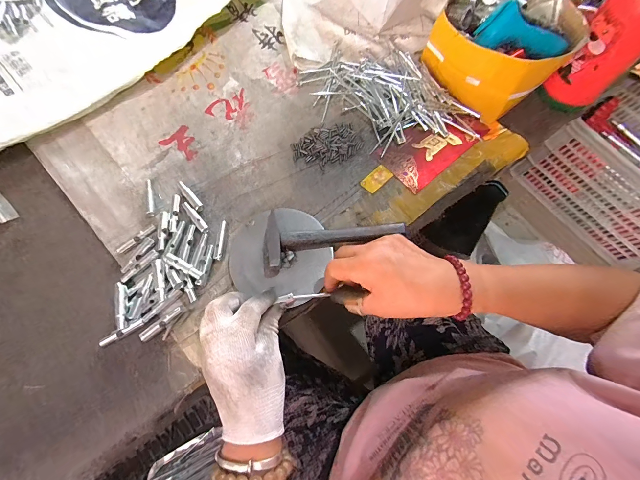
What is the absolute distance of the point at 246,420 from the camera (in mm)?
267

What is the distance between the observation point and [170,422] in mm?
601

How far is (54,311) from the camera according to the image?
0.353 meters

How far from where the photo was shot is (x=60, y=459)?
305mm

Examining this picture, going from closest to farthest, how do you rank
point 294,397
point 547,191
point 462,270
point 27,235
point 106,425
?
1. point 462,270
2. point 106,425
3. point 27,235
4. point 294,397
5. point 547,191

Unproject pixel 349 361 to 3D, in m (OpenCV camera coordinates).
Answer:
(0.087, 0.356, 0.862)

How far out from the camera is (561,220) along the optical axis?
40.78 inches

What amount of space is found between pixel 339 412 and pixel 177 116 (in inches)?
20.56

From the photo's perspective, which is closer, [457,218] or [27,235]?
[27,235]

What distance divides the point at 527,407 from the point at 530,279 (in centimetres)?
11.7

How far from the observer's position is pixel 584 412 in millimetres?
227

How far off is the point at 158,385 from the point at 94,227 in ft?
0.729

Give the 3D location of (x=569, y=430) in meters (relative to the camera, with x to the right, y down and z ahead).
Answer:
(0.188, 0.143, 0.222)

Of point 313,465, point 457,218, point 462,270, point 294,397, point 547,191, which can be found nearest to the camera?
point 462,270

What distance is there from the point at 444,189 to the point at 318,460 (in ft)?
1.418

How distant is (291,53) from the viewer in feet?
1.543

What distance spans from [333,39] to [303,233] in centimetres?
36.1

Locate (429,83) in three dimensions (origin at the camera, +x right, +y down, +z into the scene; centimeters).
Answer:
(16.7, -23.9, 44.9)

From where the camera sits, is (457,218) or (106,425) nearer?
(106,425)

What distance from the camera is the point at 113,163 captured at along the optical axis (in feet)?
1.365

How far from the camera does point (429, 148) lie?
0.430 metres

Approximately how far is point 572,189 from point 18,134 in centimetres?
135.6

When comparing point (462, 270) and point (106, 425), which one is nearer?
point (462, 270)
